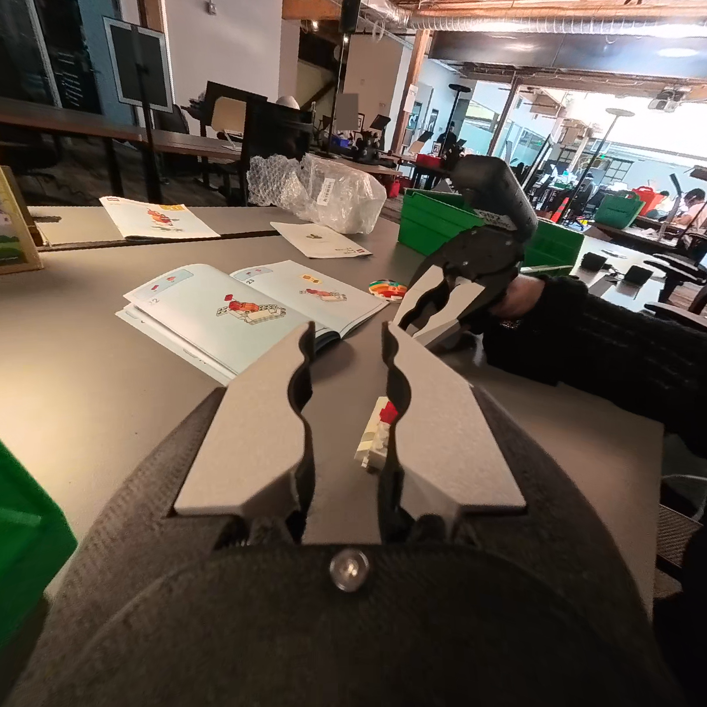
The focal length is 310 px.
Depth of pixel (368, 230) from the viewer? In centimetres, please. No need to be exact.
64 cm
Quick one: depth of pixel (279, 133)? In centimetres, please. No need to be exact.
188 cm
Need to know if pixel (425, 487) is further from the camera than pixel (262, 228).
no
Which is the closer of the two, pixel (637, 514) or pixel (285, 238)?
pixel (637, 514)
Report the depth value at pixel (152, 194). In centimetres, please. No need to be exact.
204 cm
